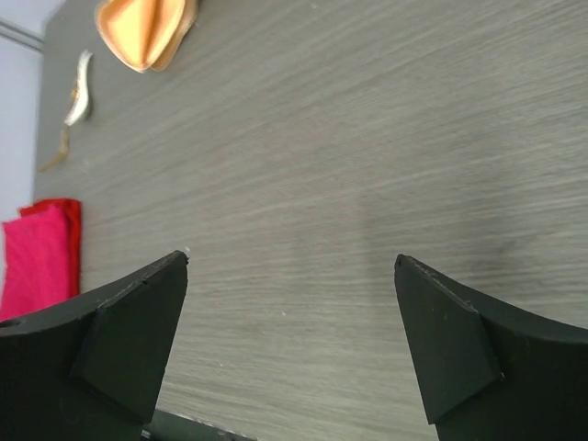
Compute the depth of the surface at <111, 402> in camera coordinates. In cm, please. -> The camera is 9.0 centimetres from the surface at <111, 402>.
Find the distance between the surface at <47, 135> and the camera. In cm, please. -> 66.2 centimetres.
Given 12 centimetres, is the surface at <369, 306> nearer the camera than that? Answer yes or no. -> No
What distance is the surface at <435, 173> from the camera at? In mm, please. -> Somewhere near 231 millimetres.
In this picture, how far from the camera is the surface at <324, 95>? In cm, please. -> Looks like 29.0 centimetres.
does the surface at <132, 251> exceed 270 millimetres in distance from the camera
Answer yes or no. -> Yes
